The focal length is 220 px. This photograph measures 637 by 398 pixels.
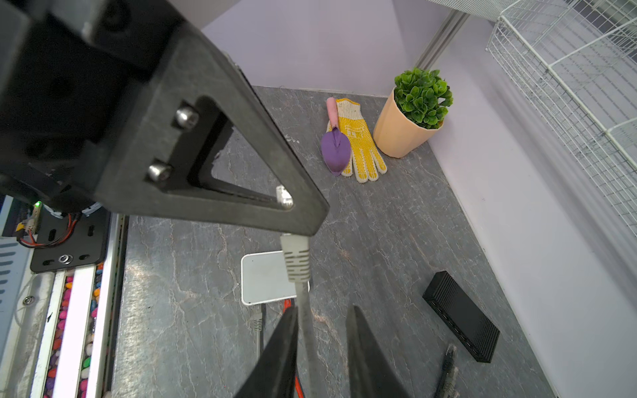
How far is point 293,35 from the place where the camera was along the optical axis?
522 millimetres

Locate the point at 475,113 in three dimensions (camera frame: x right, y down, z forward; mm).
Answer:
(388, -183, 567)

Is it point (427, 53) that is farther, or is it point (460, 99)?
point (427, 53)

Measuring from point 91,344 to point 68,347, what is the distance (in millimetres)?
20

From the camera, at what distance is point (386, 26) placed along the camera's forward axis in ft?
1.846

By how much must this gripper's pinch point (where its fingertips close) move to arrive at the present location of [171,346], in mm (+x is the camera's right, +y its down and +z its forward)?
(-197, 142, 200)

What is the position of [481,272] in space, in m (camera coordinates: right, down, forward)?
(0.363, 0.174, 0.509)

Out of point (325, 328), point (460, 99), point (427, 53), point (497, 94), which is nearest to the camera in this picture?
point (325, 328)

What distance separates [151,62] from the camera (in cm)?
6.7

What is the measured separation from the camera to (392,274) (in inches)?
17.32

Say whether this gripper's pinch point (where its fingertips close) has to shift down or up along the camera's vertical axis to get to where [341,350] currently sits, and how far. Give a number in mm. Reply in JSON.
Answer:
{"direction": "down", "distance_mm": 185}

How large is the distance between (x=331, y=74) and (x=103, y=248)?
0.594m

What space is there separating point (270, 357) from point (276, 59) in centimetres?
60.3

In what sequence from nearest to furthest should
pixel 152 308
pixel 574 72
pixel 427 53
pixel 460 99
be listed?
pixel 152 308
pixel 574 72
pixel 460 99
pixel 427 53

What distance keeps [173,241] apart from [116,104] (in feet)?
1.109

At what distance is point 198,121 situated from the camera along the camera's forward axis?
8.1 cm

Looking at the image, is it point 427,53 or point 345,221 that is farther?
point 427,53

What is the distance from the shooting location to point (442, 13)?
1.879ft

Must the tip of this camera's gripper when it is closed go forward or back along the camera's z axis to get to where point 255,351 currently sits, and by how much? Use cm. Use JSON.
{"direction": "forward", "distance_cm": 22.6}

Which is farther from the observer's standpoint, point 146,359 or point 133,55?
point 146,359

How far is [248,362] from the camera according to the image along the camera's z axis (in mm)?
312

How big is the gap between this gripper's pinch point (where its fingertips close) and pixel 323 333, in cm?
30.9

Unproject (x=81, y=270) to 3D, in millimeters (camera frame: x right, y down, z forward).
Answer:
(-325, 101, 302)

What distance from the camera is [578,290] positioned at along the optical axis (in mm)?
418

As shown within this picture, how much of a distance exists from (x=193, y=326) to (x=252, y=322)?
0.259 ft

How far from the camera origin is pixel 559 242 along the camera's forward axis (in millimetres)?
439

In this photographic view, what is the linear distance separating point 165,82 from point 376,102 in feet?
2.235
